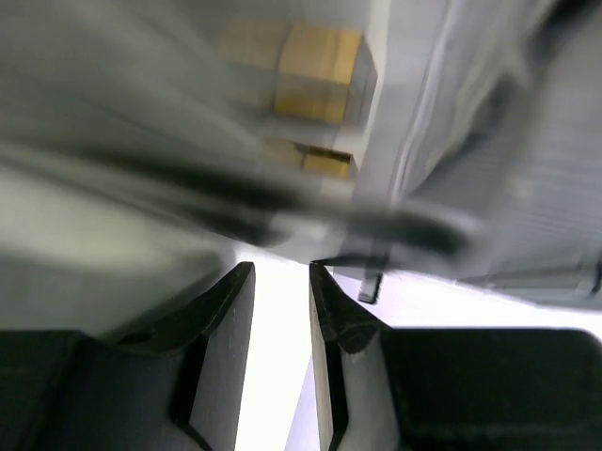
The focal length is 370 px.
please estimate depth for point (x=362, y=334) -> 7.4 centimetres
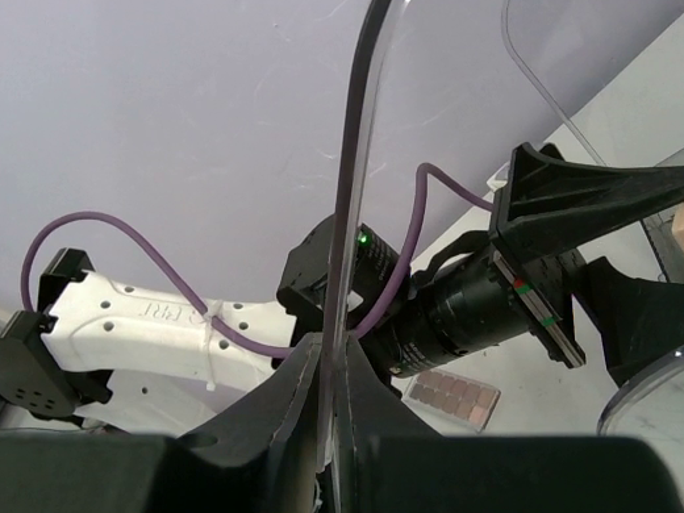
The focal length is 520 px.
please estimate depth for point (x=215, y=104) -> 67.9 centimetres
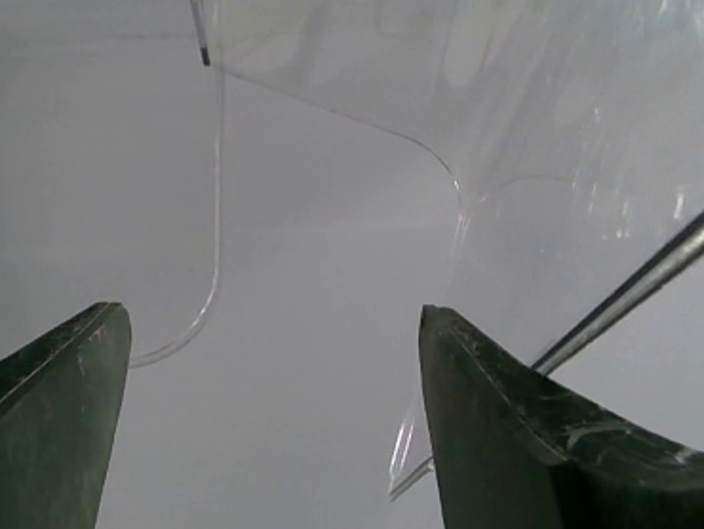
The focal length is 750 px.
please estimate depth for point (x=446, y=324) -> 13.1 centimetres
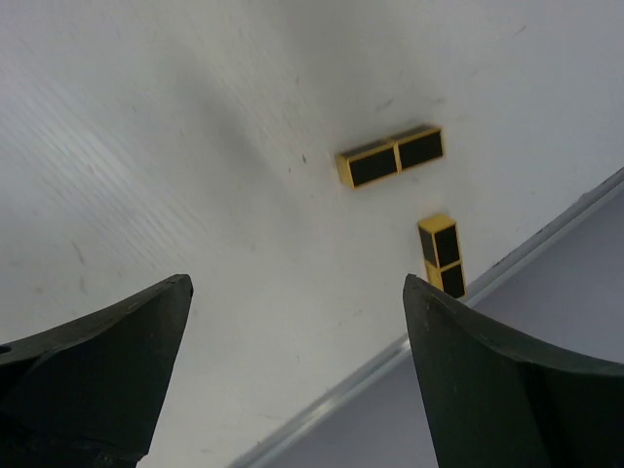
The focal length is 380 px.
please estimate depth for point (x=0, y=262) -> 23.7 centimetres
